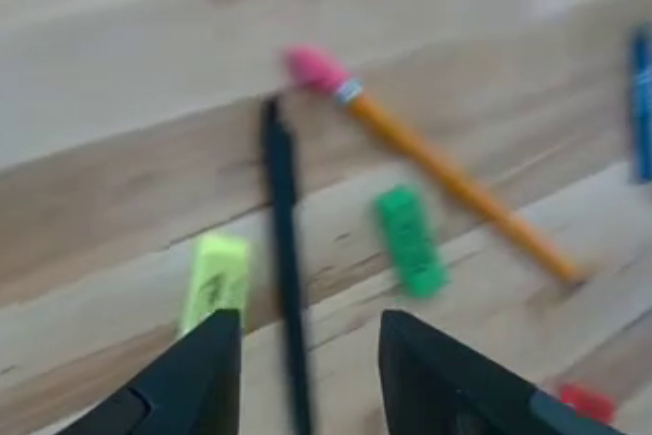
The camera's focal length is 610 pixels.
In the photo, the green eraser located at (411, 241) is found to the right of the gripper.
Seen from the wrist camera, the yellow eraser located at (215, 279) is offset from the fingertips by 2.9 cm to the left.
Relative to the fingertips, the closer of the black pen located at (287, 268) and the orange pencil located at (449, 177) is the black pen.
